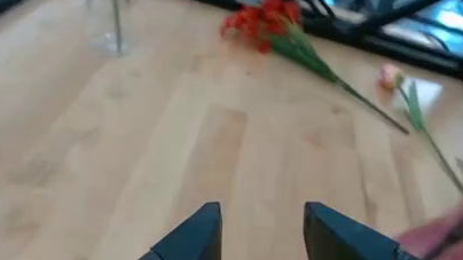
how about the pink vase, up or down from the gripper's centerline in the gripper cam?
down
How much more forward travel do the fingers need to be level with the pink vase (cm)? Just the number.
11.7
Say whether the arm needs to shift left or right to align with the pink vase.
right
